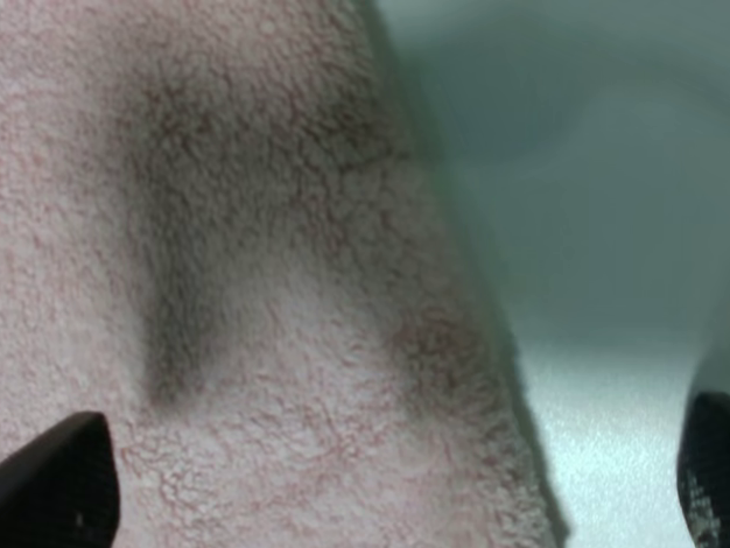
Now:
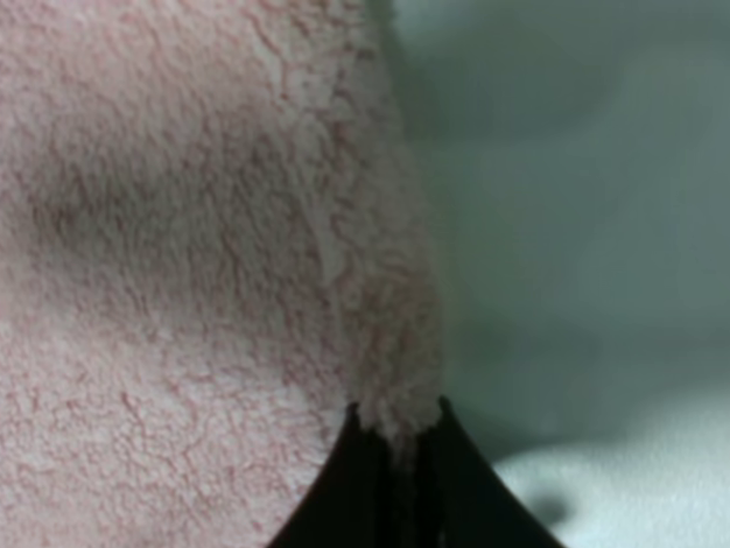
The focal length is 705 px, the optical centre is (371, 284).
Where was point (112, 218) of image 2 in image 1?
[176, 289]
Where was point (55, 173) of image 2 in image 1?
[130, 252]
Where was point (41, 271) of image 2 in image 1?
[115, 332]
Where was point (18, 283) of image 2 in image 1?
[95, 342]
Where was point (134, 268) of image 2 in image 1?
[194, 330]
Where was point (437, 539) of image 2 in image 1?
on the gripper
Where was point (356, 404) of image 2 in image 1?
moved
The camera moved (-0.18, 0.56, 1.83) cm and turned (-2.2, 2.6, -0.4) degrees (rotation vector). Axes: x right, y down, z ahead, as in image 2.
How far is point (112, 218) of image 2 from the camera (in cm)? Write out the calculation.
Same point in image 1: (176, 289)
Lens distortion: small
Without the rotation = (176, 289) rotated by (2.2, -2.6, 0.4) degrees = (141, 260)
Shift in y = 260 - 218 = 42 px
Pixels from centre = 260 - 284 = -24 px
Depth = (focal length * move down - pixels from centre * move ahead) / shift = (705 * 0.56 - (-24) * 1.83) / 42 = (394.8 - (-43.92)) / 42 = 438.72 / 42 = 10.4 cm
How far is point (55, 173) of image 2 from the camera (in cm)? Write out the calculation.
Same point in image 1: (130, 252)
Lens distortion: small
Without the rotation = (130, 252) rotated by (2.2, -2.6, 0.4) degrees = (93, 222)
Shift in y = 222 - 173 = 49 px
Pixels from centre = 222 - 284 = -62 px
Depth = (focal length * move down - pixels from centre * move ahead) / shift = (705 * 0.56 - (-62) * 1.83) / 49 = (394.8 - (-113.46)) / 49 = 508.26 / 49 = 10.4 cm
